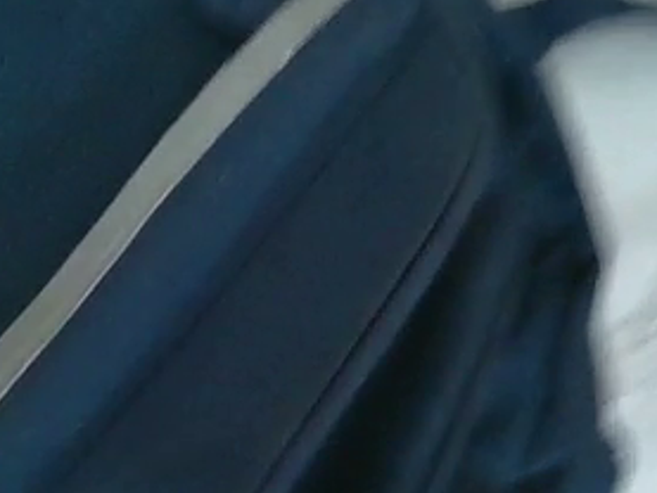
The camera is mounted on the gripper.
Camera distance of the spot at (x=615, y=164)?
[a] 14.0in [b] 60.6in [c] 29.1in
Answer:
[a]
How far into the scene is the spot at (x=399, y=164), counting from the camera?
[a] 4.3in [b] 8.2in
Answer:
[b]
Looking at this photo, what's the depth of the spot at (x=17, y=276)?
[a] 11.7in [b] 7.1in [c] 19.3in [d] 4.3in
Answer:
[b]
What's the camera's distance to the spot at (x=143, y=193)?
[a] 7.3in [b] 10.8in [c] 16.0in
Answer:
[a]
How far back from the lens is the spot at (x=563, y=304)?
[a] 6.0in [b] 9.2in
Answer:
[b]
